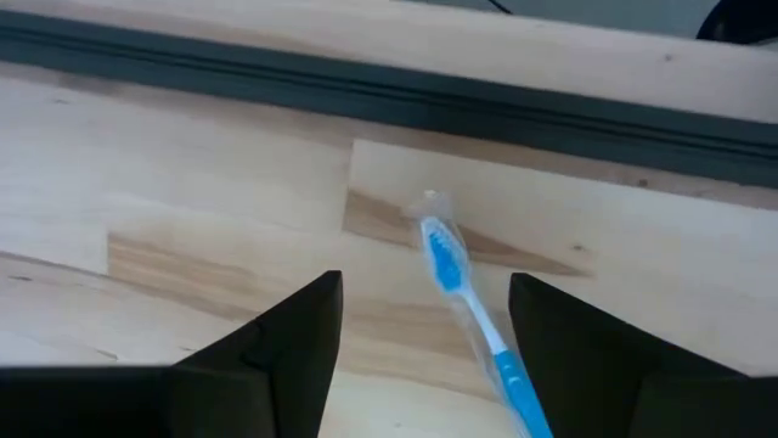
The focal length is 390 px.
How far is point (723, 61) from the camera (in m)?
0.14
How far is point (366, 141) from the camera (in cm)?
16.5
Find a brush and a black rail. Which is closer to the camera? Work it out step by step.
Brush: at (468, 298), depth ≈ 17.1 cm
Black rail: at (365, 91), depth ≈ 14.9 cm
Compare the depths: 14.9 < 17.1
Answer: black rail
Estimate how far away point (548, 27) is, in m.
0.14
